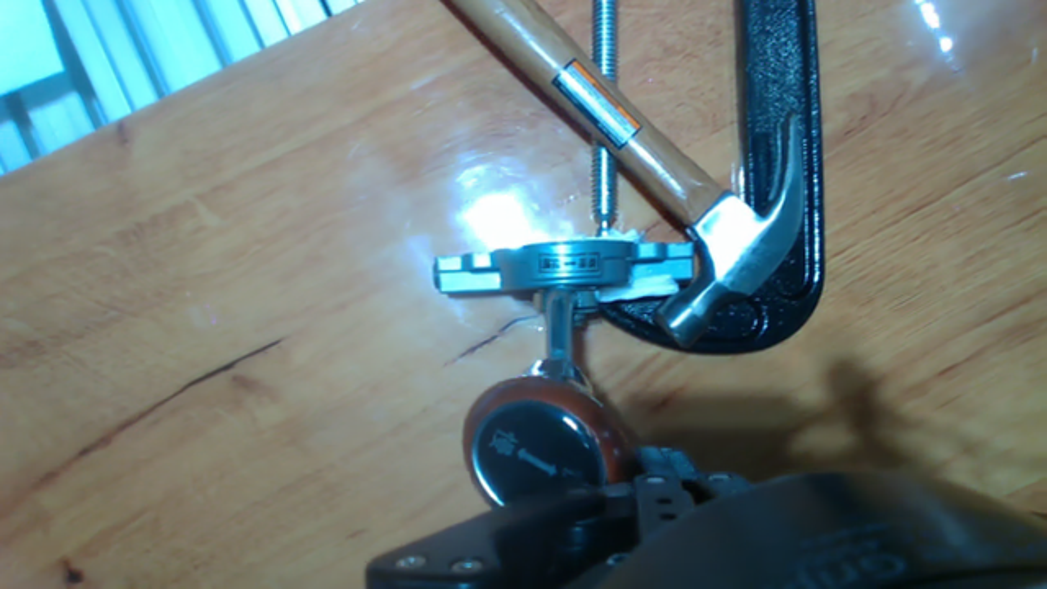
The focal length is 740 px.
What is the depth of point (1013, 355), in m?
0.449
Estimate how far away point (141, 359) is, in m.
0.461
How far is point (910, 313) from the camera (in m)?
0.450
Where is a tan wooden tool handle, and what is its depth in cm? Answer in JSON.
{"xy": [606, 107], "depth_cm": 40.9}
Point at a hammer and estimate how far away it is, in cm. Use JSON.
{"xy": [743, 238], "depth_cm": 40.6}
